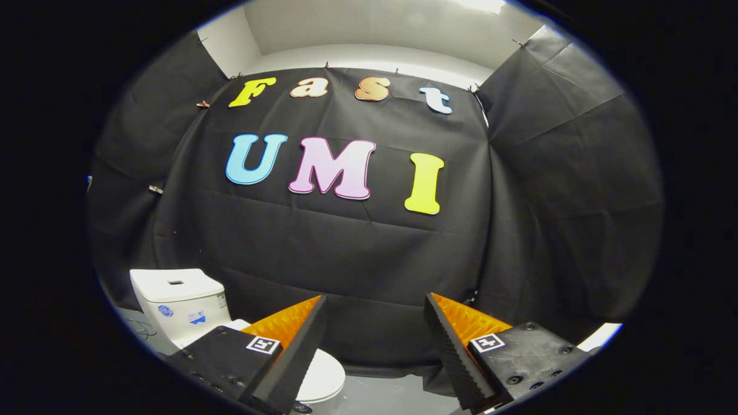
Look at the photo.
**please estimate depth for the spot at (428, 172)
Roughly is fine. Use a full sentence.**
The spot at (428, 172) appears at a camera distance of 863 millimetres.

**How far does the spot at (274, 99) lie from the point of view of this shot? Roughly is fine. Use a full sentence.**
From where the picture was taken, the spot at (274, 99) is about 998 millimetres away.

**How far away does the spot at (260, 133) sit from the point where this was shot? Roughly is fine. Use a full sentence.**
From where the picture was taken, the spot at (260, 133) is about 937 millimetres away.

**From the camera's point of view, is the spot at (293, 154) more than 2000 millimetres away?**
no

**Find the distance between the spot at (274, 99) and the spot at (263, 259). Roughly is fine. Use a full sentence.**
A string stretched from the spot at (274, 99) to the spot at (263, 259) would measure 1096 millimetres.

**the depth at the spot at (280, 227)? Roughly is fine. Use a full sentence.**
In camera coordinates, the spot at (280, 227) has a depth of 820 millimetres.

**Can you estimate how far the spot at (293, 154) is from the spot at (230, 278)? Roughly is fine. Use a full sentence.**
The actual distance between the spot at (230, 278) and the spot at (293, 154) is close to 787 millimetres.

